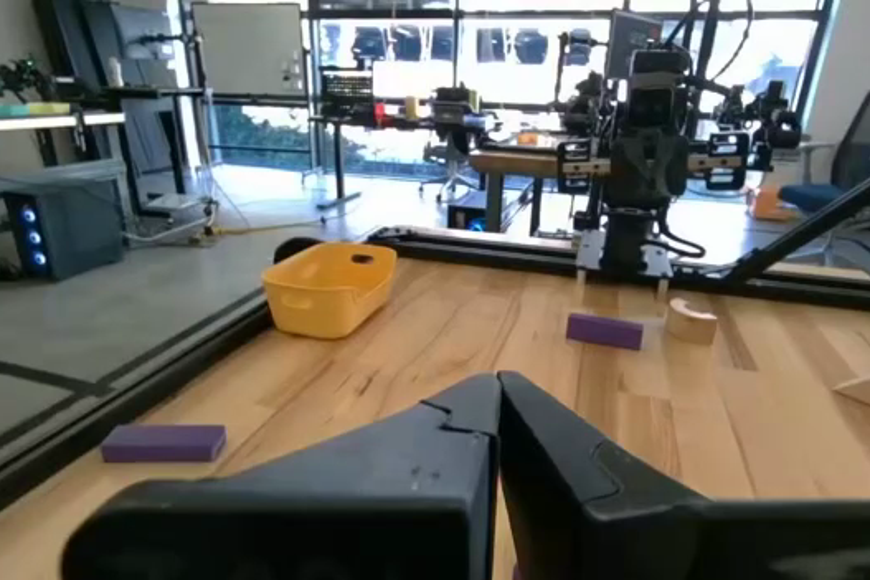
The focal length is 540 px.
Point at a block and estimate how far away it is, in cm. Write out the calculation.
Pixel: (136, 443)
Opposite edges: (103, 443), (223, 443)
Apparent span = 223 - 103 = 120 px
Actual span ≈ 7.9 cm
Depth = focal length × actual span / apparent span = 540 × 7.9 / 120 = 35.5 cm
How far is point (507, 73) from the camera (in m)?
3.69
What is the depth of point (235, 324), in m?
0.53
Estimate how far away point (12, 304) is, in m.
2.63
